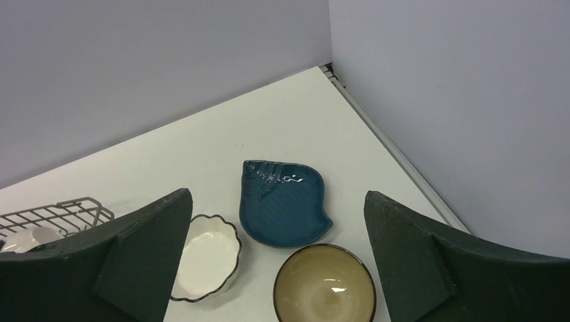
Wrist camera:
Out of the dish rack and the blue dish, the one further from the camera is the dish rack.
